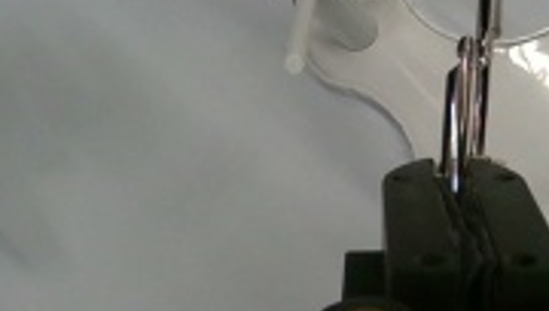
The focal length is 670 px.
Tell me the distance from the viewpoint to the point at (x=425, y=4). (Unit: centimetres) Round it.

Roughly 32 centimetres.

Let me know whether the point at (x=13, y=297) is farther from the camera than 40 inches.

no

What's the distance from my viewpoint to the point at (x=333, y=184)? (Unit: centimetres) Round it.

Roughly 33 centimetres from the viewpoint.

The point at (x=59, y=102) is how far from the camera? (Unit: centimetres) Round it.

41 centimetres from the camera.

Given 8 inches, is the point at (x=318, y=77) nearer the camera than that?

no

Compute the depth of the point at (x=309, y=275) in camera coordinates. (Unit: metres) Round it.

Close to 0.33 metres.

